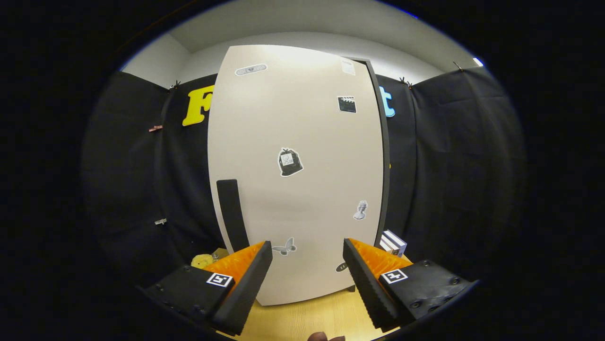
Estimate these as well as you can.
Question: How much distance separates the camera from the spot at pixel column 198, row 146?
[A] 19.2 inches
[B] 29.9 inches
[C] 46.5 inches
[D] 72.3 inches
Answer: [B]

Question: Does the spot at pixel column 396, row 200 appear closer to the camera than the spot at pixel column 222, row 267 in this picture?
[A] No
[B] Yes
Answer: [A]

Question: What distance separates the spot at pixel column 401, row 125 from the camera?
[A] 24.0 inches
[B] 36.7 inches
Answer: [B]

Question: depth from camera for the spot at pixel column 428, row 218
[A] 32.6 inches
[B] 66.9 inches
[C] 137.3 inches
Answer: [A]

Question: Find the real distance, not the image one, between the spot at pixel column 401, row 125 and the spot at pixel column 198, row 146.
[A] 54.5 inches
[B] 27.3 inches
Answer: [A]

